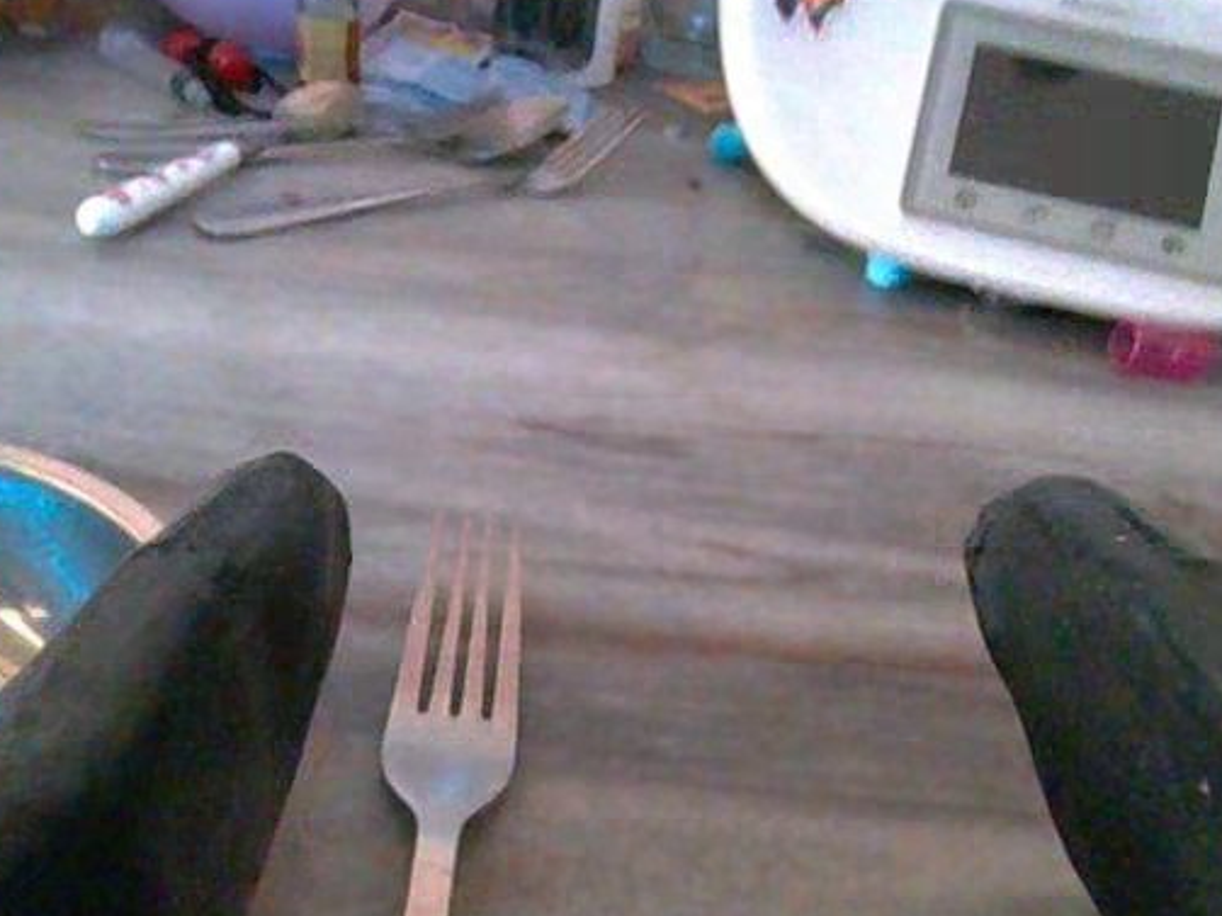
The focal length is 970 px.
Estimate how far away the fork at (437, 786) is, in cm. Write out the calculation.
Actual span ≈ 1.9 cm
Endpoints: (384, 775), (495, 800)
Span in the image = √((495 - 384)² + (800 - 775)²) = 114 px
Distance = focal length × actual span / span in the image = 970 × 1.9 / 114 = 16.2 cm
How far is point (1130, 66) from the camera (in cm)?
34.2
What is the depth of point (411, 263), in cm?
32.5
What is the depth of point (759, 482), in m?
0.25
